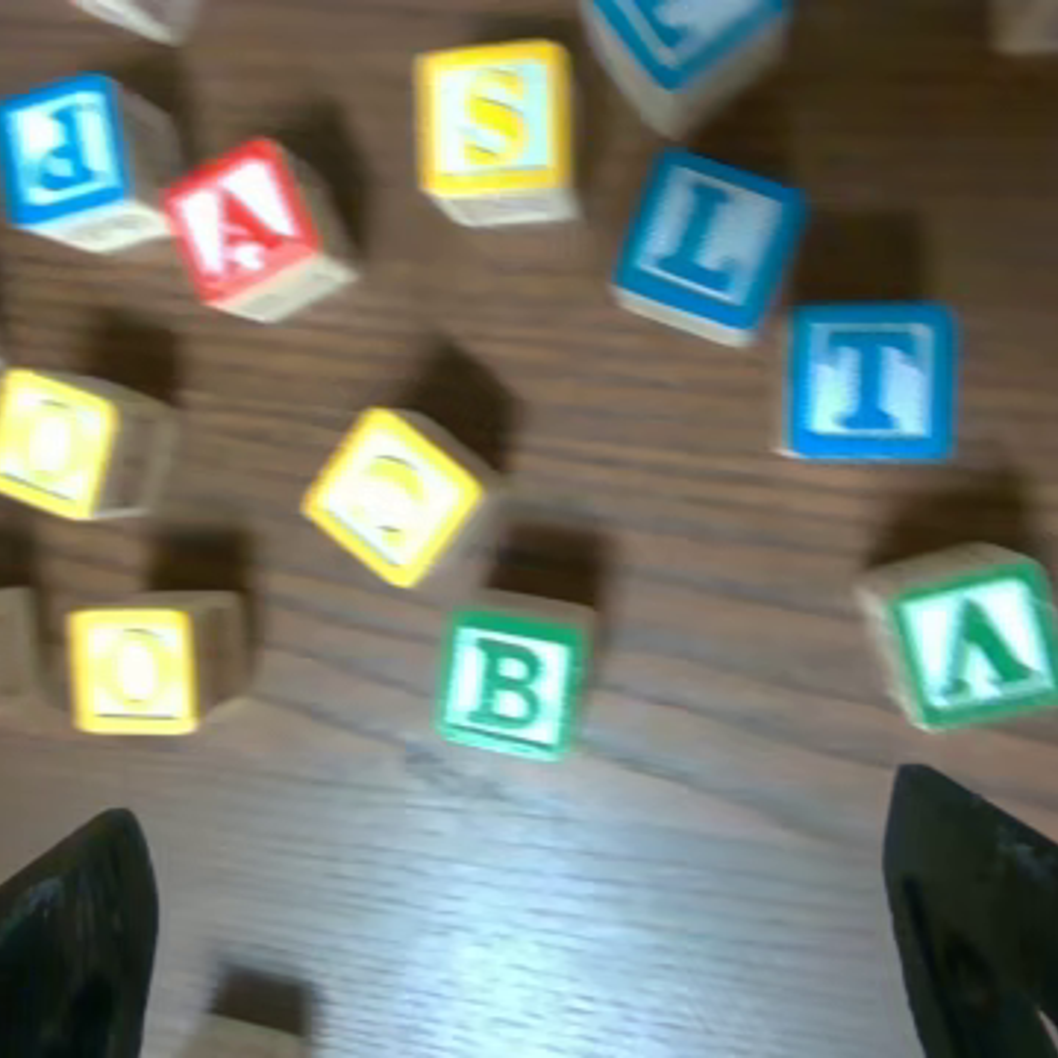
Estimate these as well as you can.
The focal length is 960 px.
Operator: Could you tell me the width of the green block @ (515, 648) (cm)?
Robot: 3.1 cm
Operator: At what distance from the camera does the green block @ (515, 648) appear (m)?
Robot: 0.206 m
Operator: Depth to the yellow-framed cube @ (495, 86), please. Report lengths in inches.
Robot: 7.8 in
